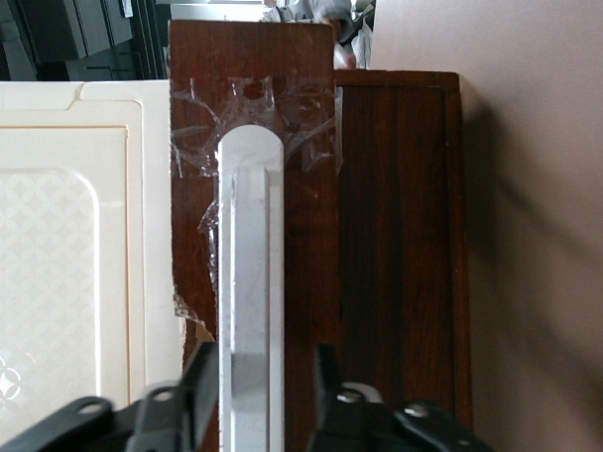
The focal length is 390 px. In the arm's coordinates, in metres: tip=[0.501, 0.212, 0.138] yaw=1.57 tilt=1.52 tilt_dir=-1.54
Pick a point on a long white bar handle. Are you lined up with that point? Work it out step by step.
Long white bar handle: at (251, 274)
Going straight down, the gripper lands at: (590, 328)
Gap right in the image: about 0.011 m (measured in the arm's xy plane; from this camera angle, the point appears left of the landing spot)
Gap up in the image: about 0.035 m
Image right, in the arm's axes = (cos(yaw), sin(yaw)) = (cos(1.57), sin(1.57)) = (0.001, 1.000)
Image up, in the arm's axes = (-sin(yaw), cos(yaw)) = (-1.000, 0.001)
Move = gap right * image right + gap up * image up = 0.011 * (0.001, 1.000) + 0.035 * (-1.000, 0.001) = (-0.035, 0.011) m
Goal = tip + move = (0.501, 0.212) + (-0.035, 0.011) = (0.466, 0.223) m
Distance to move = sqrt((-0.035)^2 + 0.011^2) = 0.037 m
Lined up (within 0.02 m)? 0.037 >= 0.02, so no
